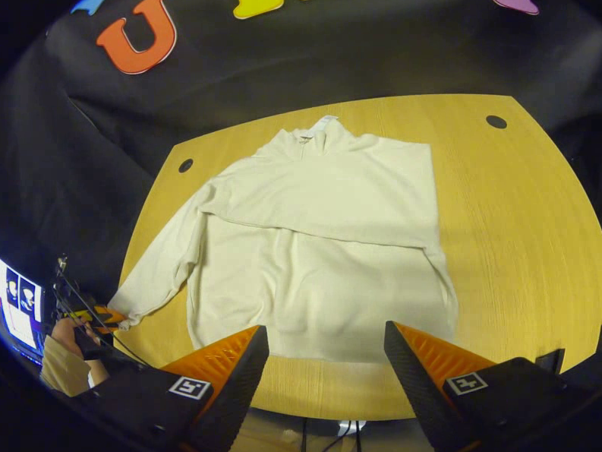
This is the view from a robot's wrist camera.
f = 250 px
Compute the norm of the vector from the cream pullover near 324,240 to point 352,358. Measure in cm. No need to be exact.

22cm.

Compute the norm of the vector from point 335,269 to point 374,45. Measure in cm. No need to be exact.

56cm.

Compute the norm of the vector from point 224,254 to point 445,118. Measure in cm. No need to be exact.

61cm.

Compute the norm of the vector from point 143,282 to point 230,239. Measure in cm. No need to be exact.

30cm.

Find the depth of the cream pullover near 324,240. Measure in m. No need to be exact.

0.40m.

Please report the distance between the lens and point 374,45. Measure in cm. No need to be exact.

39cm.

